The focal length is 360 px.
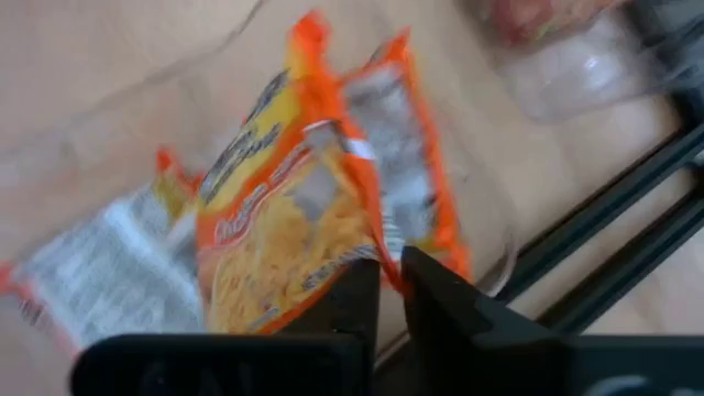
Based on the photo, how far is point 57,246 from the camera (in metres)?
0.209

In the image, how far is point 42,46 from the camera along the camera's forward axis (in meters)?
0.220

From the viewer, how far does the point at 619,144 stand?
0.329 metres

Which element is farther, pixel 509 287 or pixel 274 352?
pixel 509 287

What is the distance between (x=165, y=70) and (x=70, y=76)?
0.181 ft

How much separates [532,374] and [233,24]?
0.276 metres

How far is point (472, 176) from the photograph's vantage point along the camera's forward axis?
0.289 meters

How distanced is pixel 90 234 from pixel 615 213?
391mm

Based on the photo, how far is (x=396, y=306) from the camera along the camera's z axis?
262 millimetres

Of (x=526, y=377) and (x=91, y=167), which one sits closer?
(x=526, y=377)

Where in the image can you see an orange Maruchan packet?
(288, 232)

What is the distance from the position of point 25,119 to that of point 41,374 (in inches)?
5.99

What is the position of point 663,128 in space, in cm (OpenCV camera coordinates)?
(30.1, -7.0, 34.3)

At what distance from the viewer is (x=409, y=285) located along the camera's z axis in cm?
9.3

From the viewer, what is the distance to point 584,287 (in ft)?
0.951

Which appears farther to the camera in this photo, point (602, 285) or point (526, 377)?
point (602, 285)

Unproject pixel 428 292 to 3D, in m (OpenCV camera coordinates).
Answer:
(0.016, 0.020, 0.078)

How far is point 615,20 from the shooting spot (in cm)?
33.1
